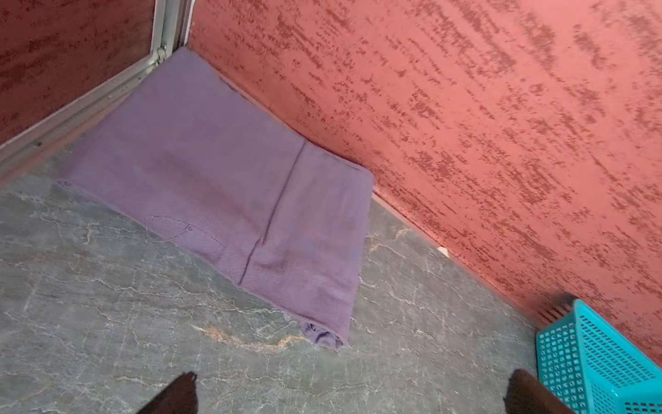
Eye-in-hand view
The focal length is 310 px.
quick check: the point at 596,147 or the point at 469,247 closer to cam?
=> the point at 596,147
Is the camera more than 30 cm away from the point at 644,300? True or false?
=> true
82 cm — is the point at 554,52 closer than that to the camera? True or false?
=> true
Need depth of the point at 333,51 from the camera.
=> about 44.1 cm
Distance from camera to the point at 560,321 minus distance to the point at 638,252: what is it?
=> about 10.5 cm
If I drew a straight line from the point at 644,300 to the point at 333,51, how long would it be?
=> about 67.5 cm
